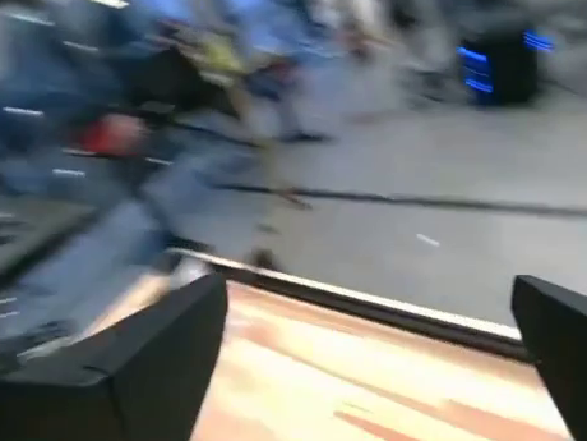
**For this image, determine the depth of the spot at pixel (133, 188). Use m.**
2.974 m.

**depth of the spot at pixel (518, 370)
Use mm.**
About 441 mm from the camera.

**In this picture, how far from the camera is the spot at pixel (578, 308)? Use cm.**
Estimated at 7.7 cm.

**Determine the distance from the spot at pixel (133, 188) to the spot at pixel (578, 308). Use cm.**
Best guess: 312.5 cm.

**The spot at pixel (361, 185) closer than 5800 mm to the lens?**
yes

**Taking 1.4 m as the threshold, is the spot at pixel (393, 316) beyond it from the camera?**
no

